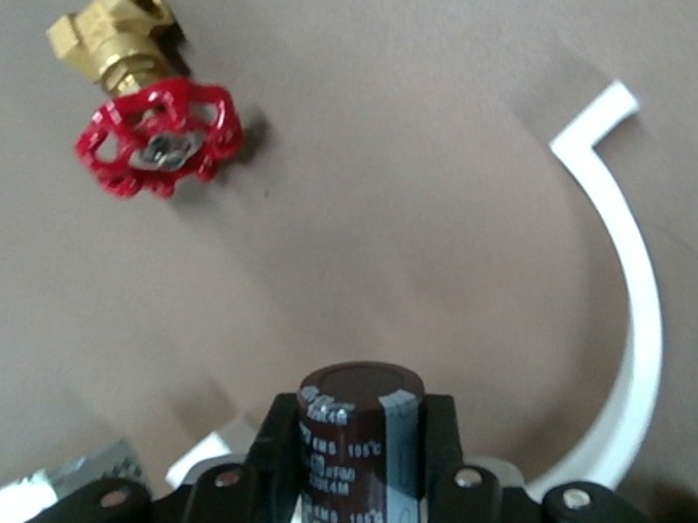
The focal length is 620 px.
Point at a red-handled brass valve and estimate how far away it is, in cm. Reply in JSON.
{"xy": [166, 129], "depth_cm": 18.7}
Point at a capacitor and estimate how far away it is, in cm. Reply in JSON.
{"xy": [358, 406], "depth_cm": 13.3}
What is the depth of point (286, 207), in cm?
22.2
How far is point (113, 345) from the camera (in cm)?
24.8
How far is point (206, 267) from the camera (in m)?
0.23
